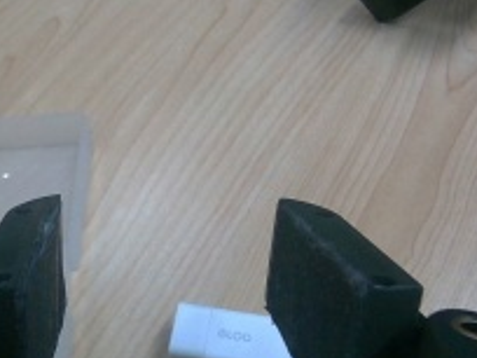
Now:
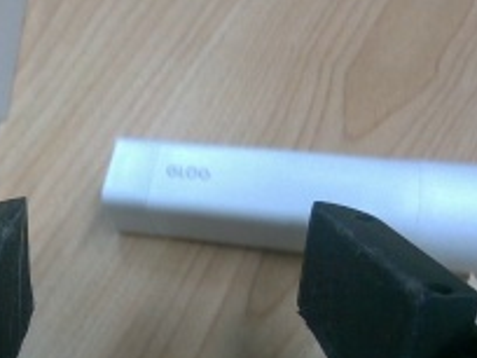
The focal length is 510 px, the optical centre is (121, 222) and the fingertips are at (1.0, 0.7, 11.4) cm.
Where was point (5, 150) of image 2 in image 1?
[79, 295]
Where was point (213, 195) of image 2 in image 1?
[255, 354]
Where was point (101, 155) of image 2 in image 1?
[157, 307]
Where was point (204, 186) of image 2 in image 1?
[247, 345]
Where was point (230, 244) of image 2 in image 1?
out of view
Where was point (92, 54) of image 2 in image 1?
[146, 217]
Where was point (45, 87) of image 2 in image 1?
[109, 242]
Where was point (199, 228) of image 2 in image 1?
out of view
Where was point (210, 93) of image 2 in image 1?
[241, 257]
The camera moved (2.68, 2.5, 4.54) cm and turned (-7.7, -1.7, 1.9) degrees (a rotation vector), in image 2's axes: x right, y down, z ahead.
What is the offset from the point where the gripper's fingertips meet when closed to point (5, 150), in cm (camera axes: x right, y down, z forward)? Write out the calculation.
Match in image 1: (79, 295)
Lens distortion: small
Corrected for the turn = (79, 295) rotated by (7.7, 1.7, -1.9) degrees = (96, 227)
Disparity in x = 96 - 5 = 91 px
Pixels from centre = 96 - 121 = -25 px
Depth = (focal length * move right - pixels from centre * move ahead) / disparity = (510 * 2.68 - (-25) * 4.54) / 91 = (1366.8 - (-113.5)) / 91 = 1480.3 / 91 = 16.3 cm
Right of the camera = (x - centre x) * depth / focal length = (5 - 121) * 16.3 / 510 = -3.7 cm
Down from the camera = (y - centre y) * depth / focal length = (150 - 222) * 16.3 / 510 = -2.3 cm
Offset = (right, down, depth) - fingertips = (-3.7, -2.3, 16.3) - (1.0, 0.7, 11.4) = (-4.7, -3.0, 4.9) cm
Would the fingertips close on that exact spot? no
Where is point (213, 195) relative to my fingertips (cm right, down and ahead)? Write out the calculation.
Match in image 1: (255, 354)
Lens distortion: small
Corrected for the turn = (255, 354) rotated by (7.7, 1.7, -1.9) degrees = (271, 279)
Disparity in y = 279 - 195 = 84 px
Pixels from centre = 279 - 222 = 57 px
Depth = (focal length * move down - pixels from centre * move ahead) / disparity = (510 * 2.5 - 57 * 4.54) / 84 = (1275 - 258.78) / 84 = 1016.22 / 84 = 12.1 cm
Right of the camera = (x - centre x) * depth / focal length = (213 - 121) * 12.1 / 510 = 2.2 cm
Down from the camera = (y - centre y) * depth / focal length = (195 - 222) * 12.1 / 510 = -0.6 cm
Offset = (right, down, depth) - fingertips = (2.2, -0.6, 12.1) - (1.0, 0.7, 11.4) = (1.2, -1.3, 0.7) cm
Would the fingertips close on that exact spot? maybe
